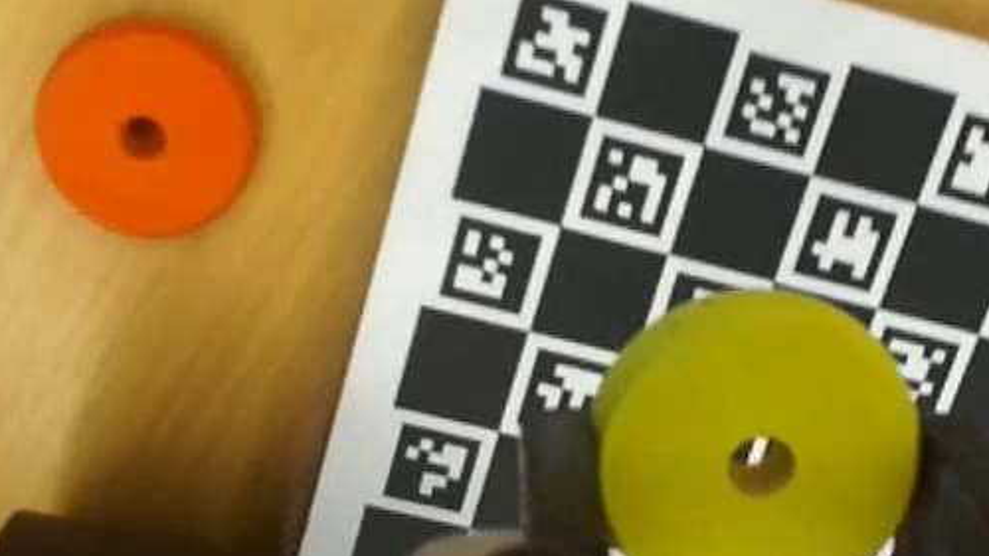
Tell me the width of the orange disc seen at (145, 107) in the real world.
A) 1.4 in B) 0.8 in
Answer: A)
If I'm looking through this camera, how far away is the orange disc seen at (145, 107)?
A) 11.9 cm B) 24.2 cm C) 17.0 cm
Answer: B)
